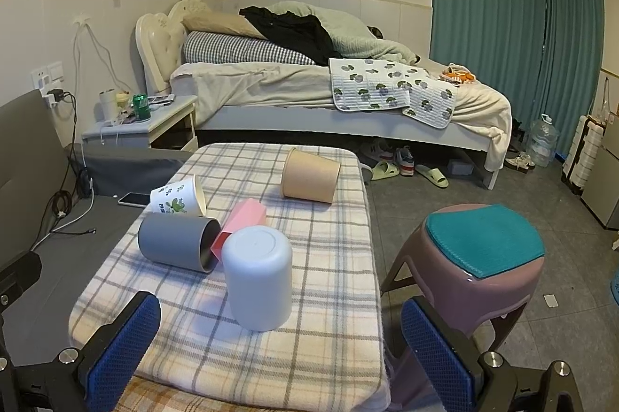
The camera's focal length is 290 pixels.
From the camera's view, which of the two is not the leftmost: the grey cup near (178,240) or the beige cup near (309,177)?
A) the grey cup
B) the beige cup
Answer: B
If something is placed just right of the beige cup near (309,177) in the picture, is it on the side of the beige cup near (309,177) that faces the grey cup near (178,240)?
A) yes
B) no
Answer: B
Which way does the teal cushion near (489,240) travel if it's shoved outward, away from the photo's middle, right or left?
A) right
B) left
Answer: A
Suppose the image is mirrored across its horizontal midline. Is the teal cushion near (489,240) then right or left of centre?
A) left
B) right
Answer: B
